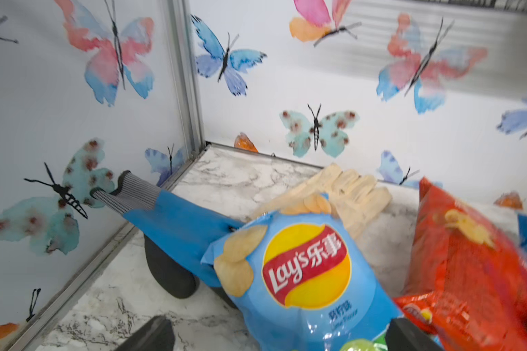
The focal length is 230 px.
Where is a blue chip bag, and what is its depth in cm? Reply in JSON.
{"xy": [315, 305], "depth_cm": 17.4}
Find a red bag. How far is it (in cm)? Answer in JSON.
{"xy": [470, 288], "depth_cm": 19.7}
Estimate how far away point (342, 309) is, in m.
0.17
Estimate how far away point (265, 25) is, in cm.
38.2
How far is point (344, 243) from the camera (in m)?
0.21
